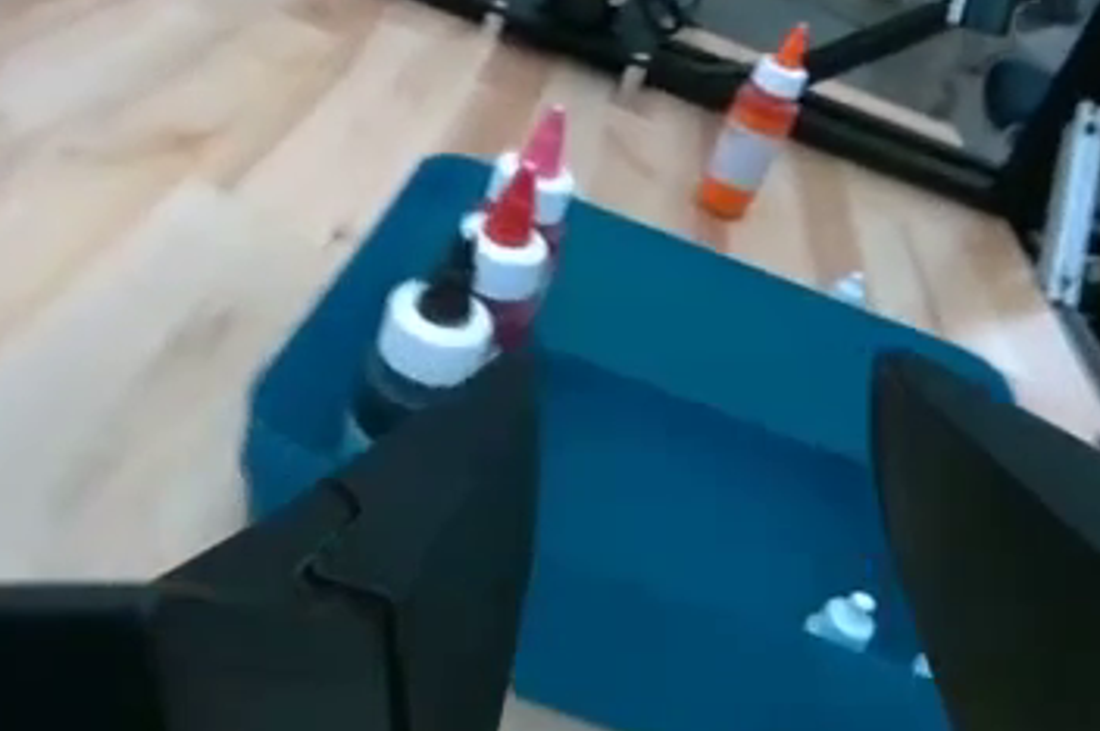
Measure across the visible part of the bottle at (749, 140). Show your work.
True size: about 12.0 cm
Endpoints: (713, 213), (805, 29)
Size in the image = sqrt((805 - 713)^2 + (213 - 29)^2) = 206 px
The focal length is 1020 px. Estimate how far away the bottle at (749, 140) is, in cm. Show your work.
Distance from the camera = focal length * true size / size in the image = 1020 * 12.0 / 206 = 59.4 cm
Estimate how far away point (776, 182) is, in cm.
69.1
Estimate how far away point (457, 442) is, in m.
0.082
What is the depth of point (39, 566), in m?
0.274
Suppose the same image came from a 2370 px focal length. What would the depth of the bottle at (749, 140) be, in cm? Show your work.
Distance from the camera = focal length * true size / size in the image = 2370 * 12.0 / 206 = 138.1 cm
